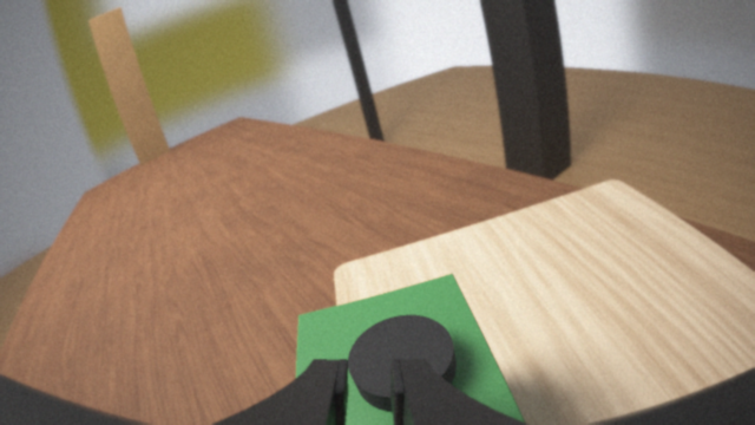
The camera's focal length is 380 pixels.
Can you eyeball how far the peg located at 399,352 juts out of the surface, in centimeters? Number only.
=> 0.9
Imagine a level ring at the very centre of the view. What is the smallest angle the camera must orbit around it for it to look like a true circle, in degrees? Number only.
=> 63
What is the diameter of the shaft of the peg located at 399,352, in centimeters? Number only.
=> 3.4
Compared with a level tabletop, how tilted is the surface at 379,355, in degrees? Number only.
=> 0
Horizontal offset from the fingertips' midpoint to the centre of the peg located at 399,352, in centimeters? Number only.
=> 1.9
